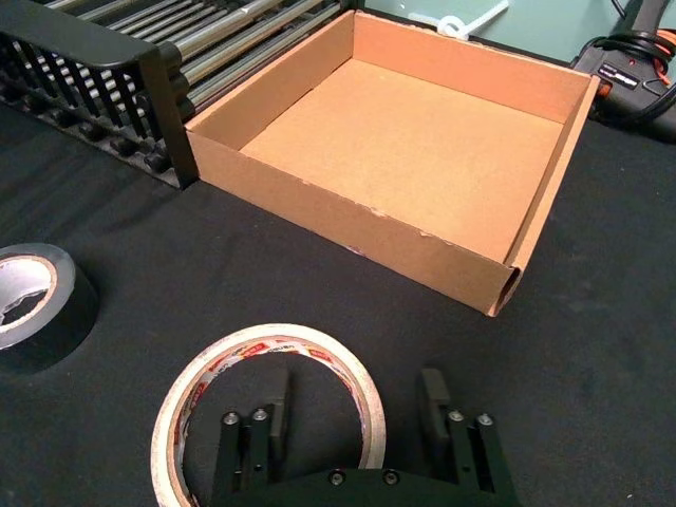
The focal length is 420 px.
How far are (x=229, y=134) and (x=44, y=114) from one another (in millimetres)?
155

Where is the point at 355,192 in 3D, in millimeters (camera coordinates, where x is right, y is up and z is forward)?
(9, 42, 262)

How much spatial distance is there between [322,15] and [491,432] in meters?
0.316

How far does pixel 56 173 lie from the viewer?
0.890 feet

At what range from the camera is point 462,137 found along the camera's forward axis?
0.300 m

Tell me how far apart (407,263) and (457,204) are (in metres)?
0.069

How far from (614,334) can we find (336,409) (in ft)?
0.464

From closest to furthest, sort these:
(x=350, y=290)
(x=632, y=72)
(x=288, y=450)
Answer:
1. (x=288, y=450)
2. (x=350, y=290)
3. (x=632, y=72)

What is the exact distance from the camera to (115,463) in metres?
0.164

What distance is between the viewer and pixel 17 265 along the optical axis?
0.652ft

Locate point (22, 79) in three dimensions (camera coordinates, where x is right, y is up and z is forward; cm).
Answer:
(-23.7, 13.4, 30.7)

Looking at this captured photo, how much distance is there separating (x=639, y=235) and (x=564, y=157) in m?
0.070

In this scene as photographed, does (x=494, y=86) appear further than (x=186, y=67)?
Yes

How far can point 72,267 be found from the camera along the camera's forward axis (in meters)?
0.194

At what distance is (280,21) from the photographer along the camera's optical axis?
28.1 centimetres

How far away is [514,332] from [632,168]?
17.0 cm

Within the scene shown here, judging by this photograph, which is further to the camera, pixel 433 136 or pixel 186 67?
pixel 433 136

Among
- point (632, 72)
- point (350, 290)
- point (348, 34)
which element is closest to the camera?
point (350, 290)

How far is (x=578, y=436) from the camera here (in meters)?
0.173

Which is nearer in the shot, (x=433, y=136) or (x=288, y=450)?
(x=288, y=450)

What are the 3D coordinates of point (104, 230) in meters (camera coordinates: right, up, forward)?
(-0.138, 0.017, 0.240)

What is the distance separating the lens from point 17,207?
25.1 cm

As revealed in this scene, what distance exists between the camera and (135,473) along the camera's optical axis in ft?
0.531
